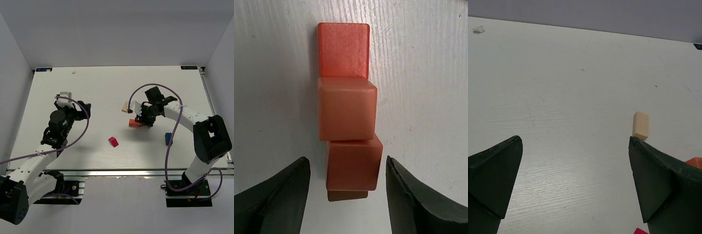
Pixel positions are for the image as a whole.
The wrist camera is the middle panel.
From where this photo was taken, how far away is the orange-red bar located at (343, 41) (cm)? 14.5 cm
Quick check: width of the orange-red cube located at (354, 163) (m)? 0.029 m
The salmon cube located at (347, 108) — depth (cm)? 12.9 cm
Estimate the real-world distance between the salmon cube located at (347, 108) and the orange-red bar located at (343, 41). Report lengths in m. 0.043 m
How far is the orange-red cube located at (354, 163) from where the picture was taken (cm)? 14.0 cm
